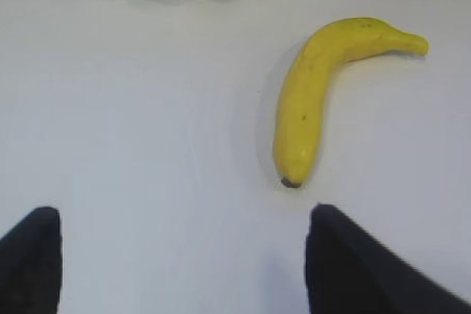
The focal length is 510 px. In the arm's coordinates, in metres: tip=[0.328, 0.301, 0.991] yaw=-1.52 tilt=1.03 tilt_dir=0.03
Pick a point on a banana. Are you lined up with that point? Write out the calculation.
Banana: at (321, 97)
Where the gripper would land if it went straight down: below the image
Offset right in the image ~ 0.116 m
Offset up in the image ~ 0.201 m
Image right, in the arm's axes = (cos(yaw), sin(yaw)) = (cos(-1.52), sin(-1.52)) = (0.051, -0.999)
Image up, in the arm's axes = (-sin(yaw), cos(yaw)) = (0.999, 0.051)
Move = offset right * image right + offset up * image up = 0.116 * (0.051, -0.999) + 0.201 * (0.999, 0.051) = (0.207, -0.106) m
Target = tip + move = (0.328, 0.301) + (0.207, -0.106) = (0.535, 0.195) m
Distance to move = sqrt(0.207**2 + (-0.106)**2) = 0.233 m
Lined up (within 0.02 m)? 0.233 >= 0.02, so no
